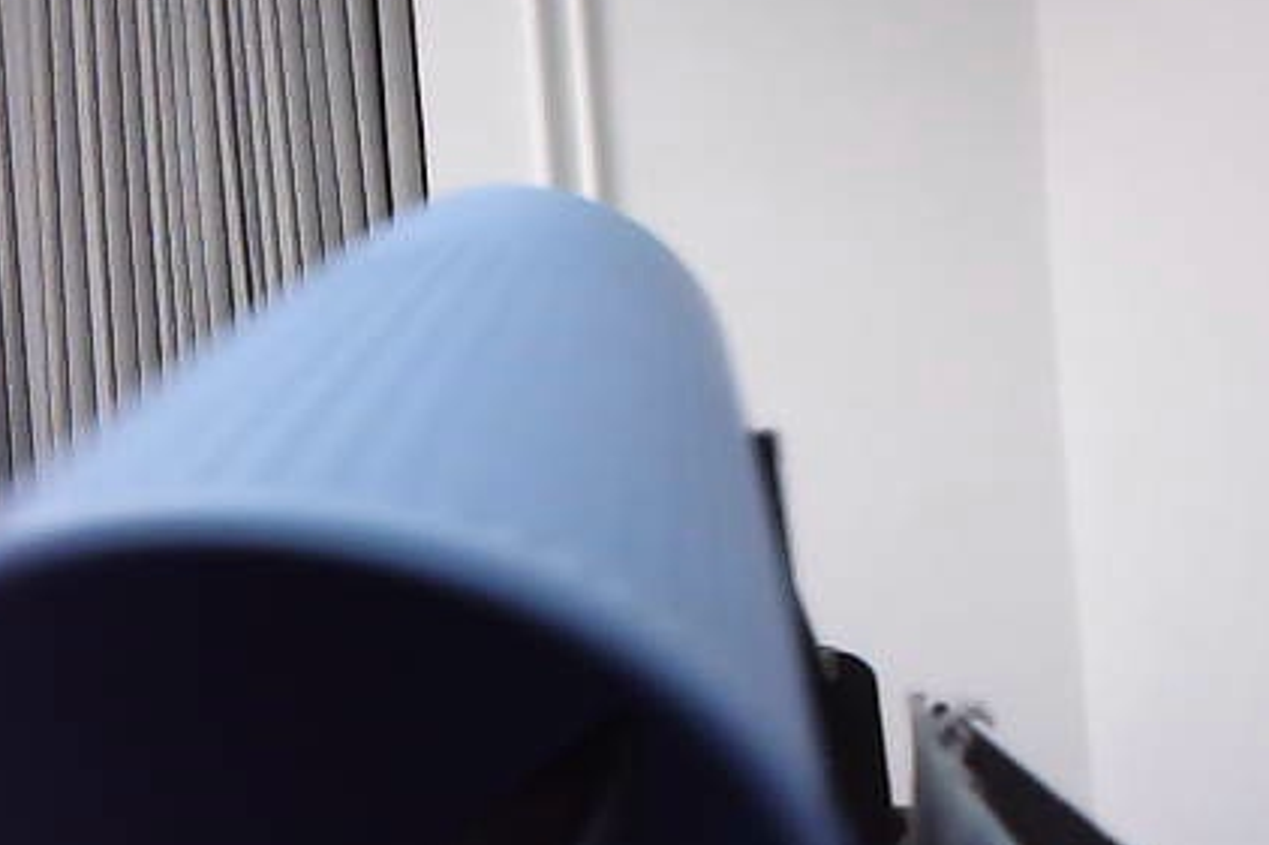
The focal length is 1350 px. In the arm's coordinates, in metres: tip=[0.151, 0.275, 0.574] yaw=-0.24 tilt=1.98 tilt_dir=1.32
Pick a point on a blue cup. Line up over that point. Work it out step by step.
Blue cup: at (461, 425)
Where the gripper would land: (810, 802)
Error right in the image ≈ -0.029 m
Error up in the image ≈ -0.012 m (measured parallel to the ground, though from here the point appears above the landing spot)
Image right, in the arm's axes = (cos(yaw), sin(yaw)) = (cos(-0.24), sin(-0.24)) = (0.971, -0.238)
Image up, in the arm's axes = (-sin(yaw), cos(yaw)) = (0.238, 0.971)
Move = error right × image right + error up × image up = -0.029 × (0.971, -0.238) + (-0.012) × (0.238, 0.971) = (-0.031, -0.005) m
Target = tip + move = (0.151, 0.275) + (-0.031, -0.005) = (0.120, 0.270) m
Distance to move = √((-0.031)² + (-0.005)²) = 0.031 m
Lined up before the move (within 0.02 m)? 0.031 ≥ 0.02, so no
